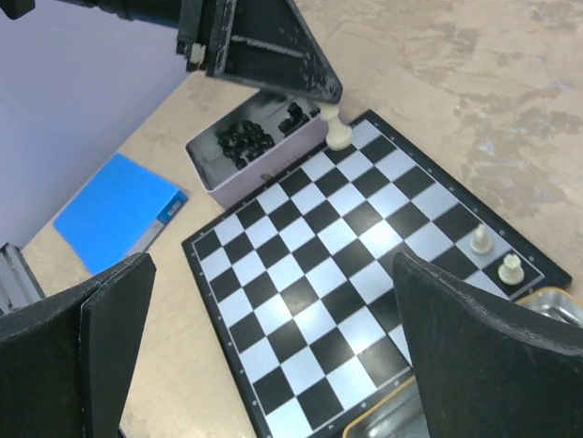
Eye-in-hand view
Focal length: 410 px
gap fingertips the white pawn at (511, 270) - 25.5 cm
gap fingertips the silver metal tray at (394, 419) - 23.6 cm
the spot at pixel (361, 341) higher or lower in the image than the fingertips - lower
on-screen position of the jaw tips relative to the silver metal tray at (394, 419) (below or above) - above
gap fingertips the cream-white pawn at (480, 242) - 25.4 cm
